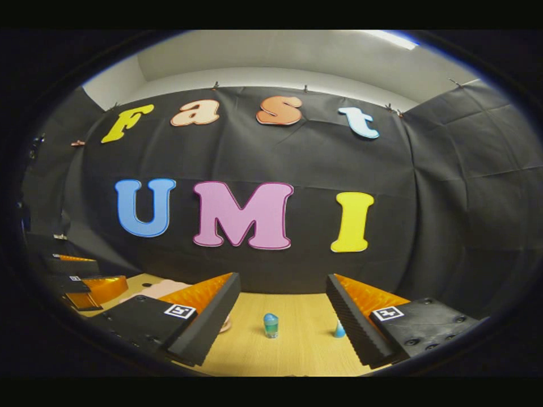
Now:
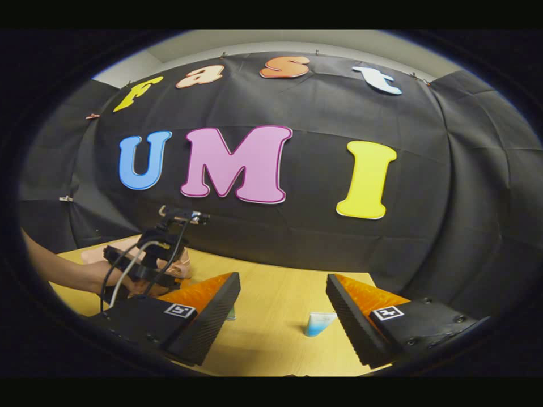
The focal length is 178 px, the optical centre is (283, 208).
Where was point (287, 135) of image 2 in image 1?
[289, 192]
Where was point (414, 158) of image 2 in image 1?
[387, 199]
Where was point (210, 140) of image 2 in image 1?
[219, 195]
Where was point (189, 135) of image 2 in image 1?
[196, 188]
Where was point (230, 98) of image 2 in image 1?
[232, 148]
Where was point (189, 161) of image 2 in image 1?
[200, 214]
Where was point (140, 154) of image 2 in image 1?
[142, 201]
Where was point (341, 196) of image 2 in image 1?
[333, 238]
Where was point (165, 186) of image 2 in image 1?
[174, 235]
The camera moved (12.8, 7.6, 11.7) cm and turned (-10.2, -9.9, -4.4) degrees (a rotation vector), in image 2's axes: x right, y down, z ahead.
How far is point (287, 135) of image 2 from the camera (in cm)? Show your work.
Match in image 1: (289, 192)
Lens distortion: too large to triangulate
Depth ≈ 50.3 cm
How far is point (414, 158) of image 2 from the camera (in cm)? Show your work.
Match in image 1: (387, 199)
Lens distortion: too large to triangulate
Depth ≈ 47.2 cm
